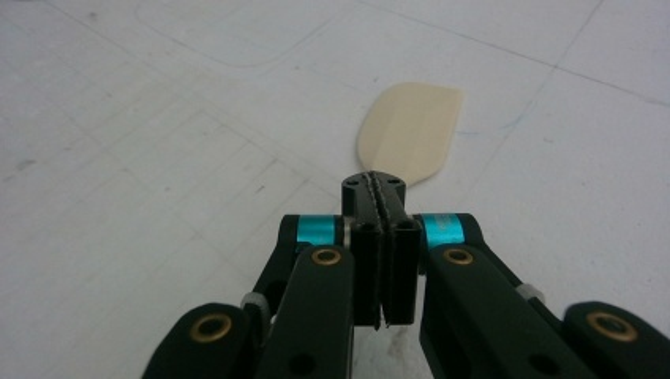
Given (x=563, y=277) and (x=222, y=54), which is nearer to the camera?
(x=563, y=277)

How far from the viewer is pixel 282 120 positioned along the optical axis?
17.6cm

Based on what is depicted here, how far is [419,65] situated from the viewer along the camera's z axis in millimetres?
191

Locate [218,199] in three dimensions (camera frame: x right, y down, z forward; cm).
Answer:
(-5.1, 0.5, 15.2)

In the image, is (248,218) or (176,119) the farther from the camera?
(176,119)

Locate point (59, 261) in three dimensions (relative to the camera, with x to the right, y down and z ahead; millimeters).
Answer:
(-115, 30, 142)

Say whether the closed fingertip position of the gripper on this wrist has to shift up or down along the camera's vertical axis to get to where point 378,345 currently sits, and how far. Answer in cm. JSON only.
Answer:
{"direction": "down", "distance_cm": 4.5}

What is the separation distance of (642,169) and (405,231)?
13.4 centimetres

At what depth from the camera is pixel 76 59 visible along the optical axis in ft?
0.736

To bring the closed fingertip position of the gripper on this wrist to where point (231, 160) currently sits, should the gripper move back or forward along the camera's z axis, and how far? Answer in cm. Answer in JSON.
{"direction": "forward", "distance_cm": 5.2}

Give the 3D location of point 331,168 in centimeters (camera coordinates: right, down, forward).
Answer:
(-0.2, -0.9, 15.6)

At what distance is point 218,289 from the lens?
0.129 meters

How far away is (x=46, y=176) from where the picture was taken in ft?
0.555

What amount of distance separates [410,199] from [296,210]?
48 millimetres

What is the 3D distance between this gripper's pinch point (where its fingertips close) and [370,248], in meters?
0.040

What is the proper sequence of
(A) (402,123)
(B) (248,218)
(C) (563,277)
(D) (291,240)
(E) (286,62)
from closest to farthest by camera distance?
(D) (291,240)
(C) (563,277)
(B) (248,218)
(A) (402,123)
(E) (286,62)

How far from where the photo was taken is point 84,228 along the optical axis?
0.493 feet

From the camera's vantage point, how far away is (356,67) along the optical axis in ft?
0.639

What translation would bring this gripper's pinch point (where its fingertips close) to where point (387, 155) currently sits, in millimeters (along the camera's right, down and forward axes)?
(16, -22, 45)

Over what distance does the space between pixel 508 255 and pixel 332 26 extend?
0.173 metres

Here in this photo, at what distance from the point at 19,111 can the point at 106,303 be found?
0.149 m

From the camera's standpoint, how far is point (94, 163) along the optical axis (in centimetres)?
17.1

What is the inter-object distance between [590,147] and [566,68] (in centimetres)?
5.5

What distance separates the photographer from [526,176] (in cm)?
14.5

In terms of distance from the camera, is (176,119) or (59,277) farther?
(176,119)

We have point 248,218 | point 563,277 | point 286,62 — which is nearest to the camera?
point 563,277

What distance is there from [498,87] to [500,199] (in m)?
0.069
